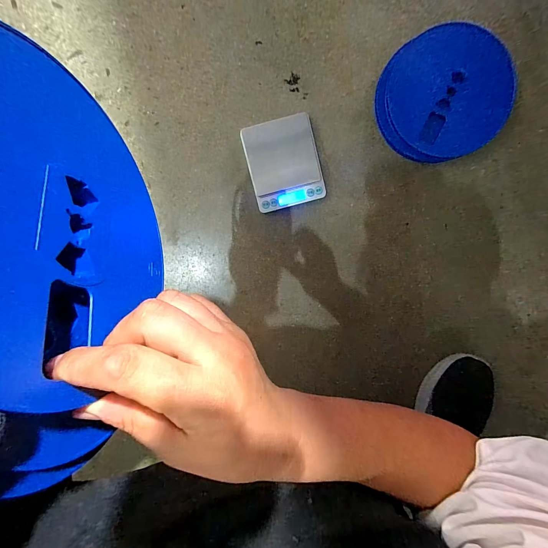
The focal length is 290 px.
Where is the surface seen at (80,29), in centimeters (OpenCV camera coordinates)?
(-28.2, -35.7, 42.6)

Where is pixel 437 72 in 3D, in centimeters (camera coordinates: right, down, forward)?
(23.0, -28.3, 41.1)

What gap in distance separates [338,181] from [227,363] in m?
0.380

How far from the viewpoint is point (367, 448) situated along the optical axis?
0.671 feet

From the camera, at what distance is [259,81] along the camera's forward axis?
0.436 m

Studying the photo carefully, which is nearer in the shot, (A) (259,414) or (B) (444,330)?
(A) (259,414)

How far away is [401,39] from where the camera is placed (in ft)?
1.395

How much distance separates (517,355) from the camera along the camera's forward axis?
48.8 centimetres

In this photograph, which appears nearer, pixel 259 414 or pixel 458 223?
pixel 259 414

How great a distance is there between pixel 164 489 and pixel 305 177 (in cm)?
40.2

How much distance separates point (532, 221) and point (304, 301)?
37.5cm

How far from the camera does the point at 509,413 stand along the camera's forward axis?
50.0 cm

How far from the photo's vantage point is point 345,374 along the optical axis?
1.615 feet

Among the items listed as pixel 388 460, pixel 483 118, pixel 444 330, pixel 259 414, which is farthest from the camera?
pixel 444 330

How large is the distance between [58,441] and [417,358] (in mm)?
487

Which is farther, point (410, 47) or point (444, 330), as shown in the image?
point (444, 330)

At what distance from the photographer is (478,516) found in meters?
0.193

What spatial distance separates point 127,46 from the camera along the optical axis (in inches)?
16.90

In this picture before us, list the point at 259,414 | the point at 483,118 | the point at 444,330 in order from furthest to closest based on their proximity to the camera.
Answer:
the point at 444,330 → the point at 483,118 → the point at 259,414

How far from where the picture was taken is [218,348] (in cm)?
14.6

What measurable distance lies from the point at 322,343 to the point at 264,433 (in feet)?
1.120

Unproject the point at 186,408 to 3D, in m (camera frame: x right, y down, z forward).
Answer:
(-0.039, 0.059, 0.128)

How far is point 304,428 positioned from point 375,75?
1.573 feet
